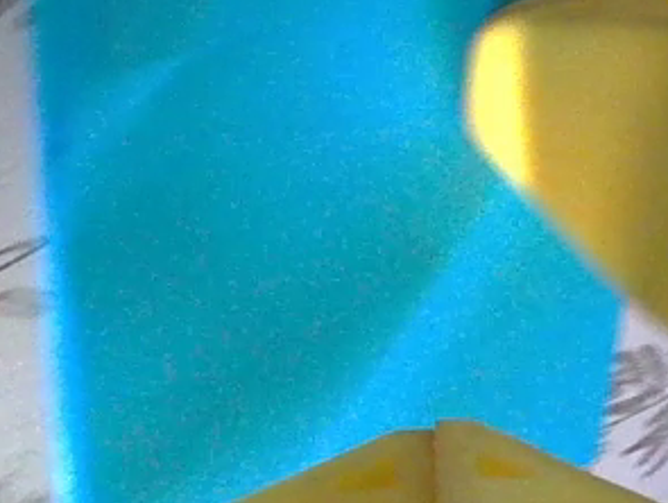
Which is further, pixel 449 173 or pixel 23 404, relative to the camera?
pixel 449 173

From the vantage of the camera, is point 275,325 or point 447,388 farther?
point 447,388

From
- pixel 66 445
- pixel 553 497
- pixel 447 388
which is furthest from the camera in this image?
pixel 447 388

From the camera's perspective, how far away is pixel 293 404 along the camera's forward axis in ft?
0.37

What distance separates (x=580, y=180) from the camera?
0.10 meters

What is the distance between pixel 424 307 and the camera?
0.12 meters

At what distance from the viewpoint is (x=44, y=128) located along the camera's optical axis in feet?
0.27

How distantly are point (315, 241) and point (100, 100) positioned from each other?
0.03 meters

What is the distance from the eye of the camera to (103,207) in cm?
8.8

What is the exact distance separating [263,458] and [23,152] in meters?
0.05

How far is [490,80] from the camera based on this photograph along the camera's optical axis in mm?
106

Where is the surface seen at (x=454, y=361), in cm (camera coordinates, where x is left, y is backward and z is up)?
(-1.8, -13.0, -1.6)

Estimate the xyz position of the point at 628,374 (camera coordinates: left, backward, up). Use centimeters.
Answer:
(-5.5, -16.4, -2.3)

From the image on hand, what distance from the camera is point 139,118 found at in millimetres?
87

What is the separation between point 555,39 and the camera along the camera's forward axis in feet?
0.31

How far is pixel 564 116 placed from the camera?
3.75 inches

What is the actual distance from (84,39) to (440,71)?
4.5 cm

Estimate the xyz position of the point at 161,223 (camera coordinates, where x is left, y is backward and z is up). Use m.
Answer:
(0.017, -0.093, 0.003)

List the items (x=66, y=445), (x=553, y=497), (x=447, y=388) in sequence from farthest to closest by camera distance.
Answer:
1. (x=447, y=388)
2. (x=66, y=445)
3. (x=553, y=497)

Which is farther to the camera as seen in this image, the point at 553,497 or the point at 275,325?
the point at 275,325

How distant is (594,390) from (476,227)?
0.05m

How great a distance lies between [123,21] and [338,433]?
6.3 centimetres
